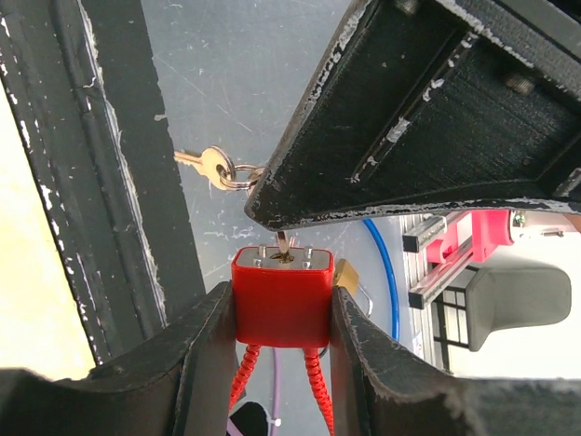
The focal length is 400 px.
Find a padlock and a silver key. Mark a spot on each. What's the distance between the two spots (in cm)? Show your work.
Padlock: pixel (280, 283), depth ≈ 12.7 cm
Silver key: pixel (215, 167), depth ≈ 12.8 cm
Difference across the image ≈ 4.3 cm
Depth difference = 12.8 - 12.7 = 0.1 cm
Distance = √(difference across the image² + depth difference²) = √(4.3² + 0.1²) = 4.3 cm
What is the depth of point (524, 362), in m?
2.418
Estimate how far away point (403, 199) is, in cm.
10.9
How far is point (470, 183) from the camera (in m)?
0.102
